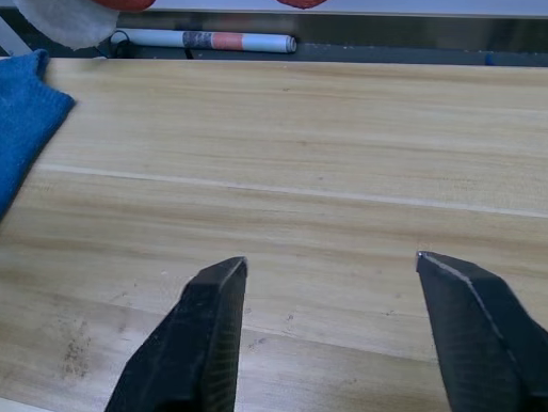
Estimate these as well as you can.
1. What's the distance from my viewpoint to the spot at pixel (102, 337)? Give it in metres.
0.218
2. Along the viewing direction, how far away is the spot at pixel (54, 65)? Give it in metres.
0.347
3. At what distance from the camera does the spot at pixel (101, 121) appear? Give it in metres.
0.308
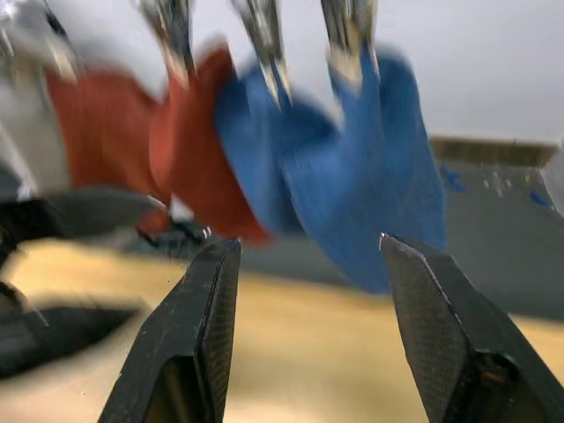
4. What's the distance from my viewpoint to the spot at pixel (230, 274)? Give it in metres.
0.085
5. Along the viewing direction, how far away is the spot at pixel (394, 280)? Give it in metres.
0.096
6. At what distance from the camera does the spot at pixel (49, 103) appear? Give it in metres.
0.236
